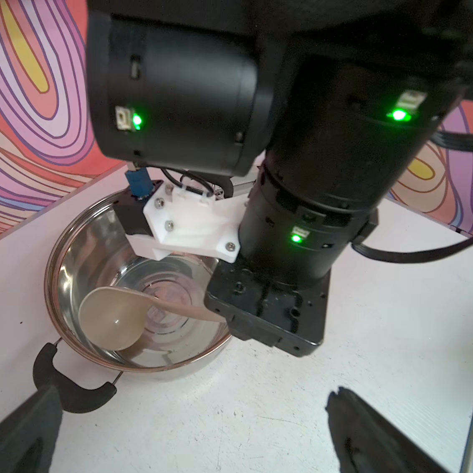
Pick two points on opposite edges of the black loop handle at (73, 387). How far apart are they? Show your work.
Real size ~ 7.7 cm
Edges: (34, 361), (101, 406)
Apparent size = sqrt((101 - 34)**2 + (406 - 361)**2) = 81 px
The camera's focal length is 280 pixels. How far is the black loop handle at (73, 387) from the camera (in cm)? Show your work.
Depth = focal length * real size / apparent size = 280 * 7.7 / 81 = 26.6 cm
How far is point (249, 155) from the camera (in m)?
0.101
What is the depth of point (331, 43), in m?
0.087
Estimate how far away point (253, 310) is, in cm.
15.1
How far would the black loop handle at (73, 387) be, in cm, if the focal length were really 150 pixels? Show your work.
Depth = focal length * real size / apparent size = 150 * 7.7 / 81 = 14.3 cm
